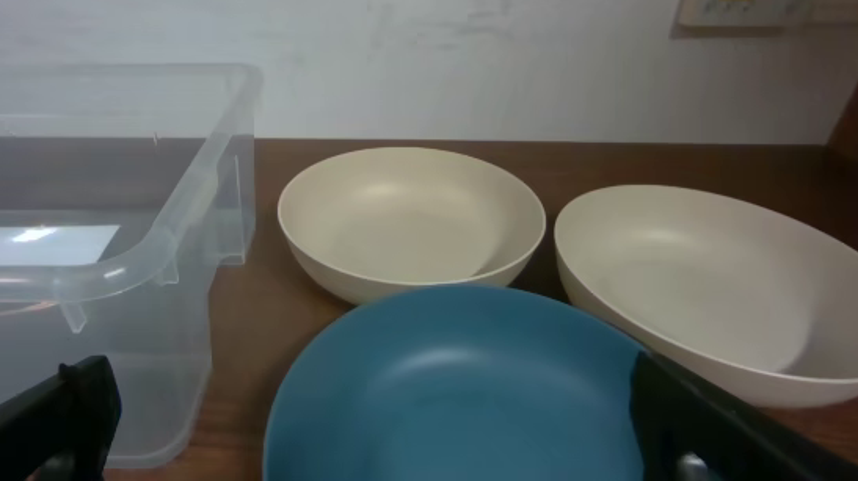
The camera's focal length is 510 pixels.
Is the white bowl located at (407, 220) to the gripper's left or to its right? right
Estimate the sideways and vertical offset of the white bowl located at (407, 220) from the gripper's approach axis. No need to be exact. right: 4cm; down: 14cm
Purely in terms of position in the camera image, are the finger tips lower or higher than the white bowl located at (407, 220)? lower
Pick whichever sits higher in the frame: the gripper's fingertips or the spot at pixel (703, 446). the gripper's fingertips
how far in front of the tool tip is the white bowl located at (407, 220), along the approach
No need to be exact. 34cm
